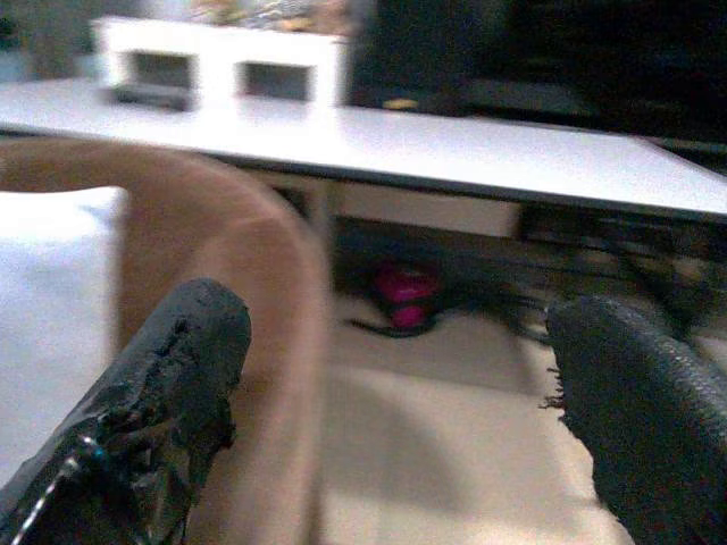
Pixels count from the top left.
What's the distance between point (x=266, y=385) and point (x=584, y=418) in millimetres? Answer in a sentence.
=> A string stretched from point (x=266, y=385) to point (x=584, y=418) would measure 300 millimeters.
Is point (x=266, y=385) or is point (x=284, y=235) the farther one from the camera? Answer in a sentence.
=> Depth comparison of point (x=266, y=385) and point (x=284, y=235): the farther is point (x=284, y=235).
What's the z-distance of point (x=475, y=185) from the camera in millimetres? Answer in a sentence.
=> The depth of point (x=475, y=185) is 696 millimeters.
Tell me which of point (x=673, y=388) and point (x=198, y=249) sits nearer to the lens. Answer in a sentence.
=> Of point (x=198, y=249) and point (x=673, y=388), the one nearer the lens is point (x=673, y=388).
